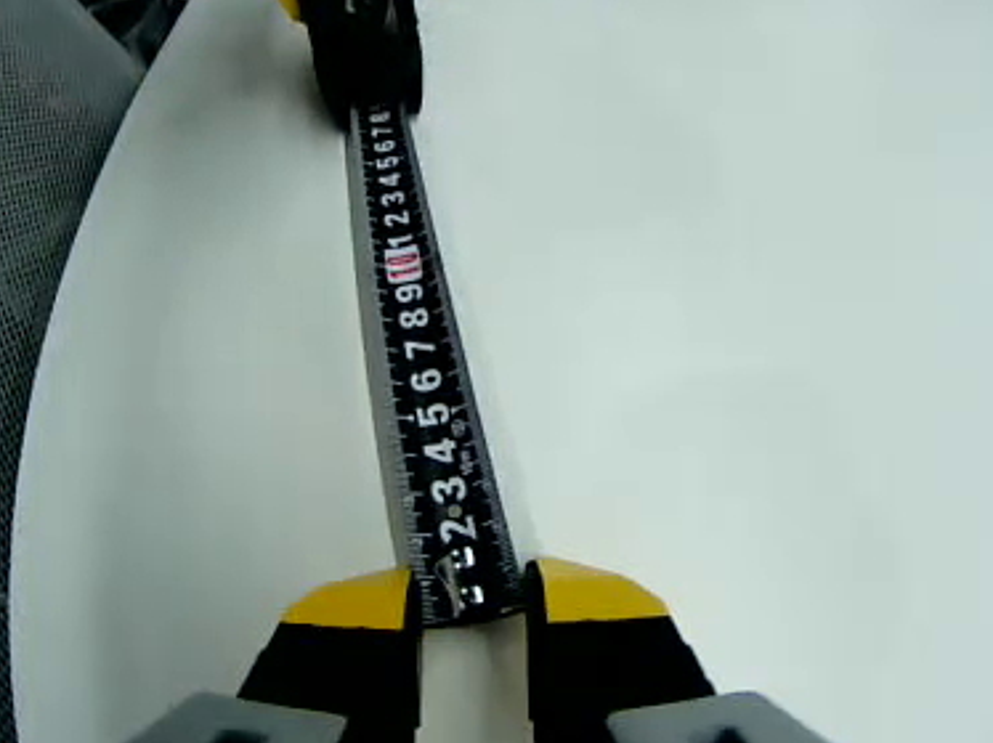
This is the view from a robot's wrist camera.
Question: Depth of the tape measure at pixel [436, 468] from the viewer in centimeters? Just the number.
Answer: 13.0

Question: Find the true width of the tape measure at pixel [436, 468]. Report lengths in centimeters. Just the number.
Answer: 2.7

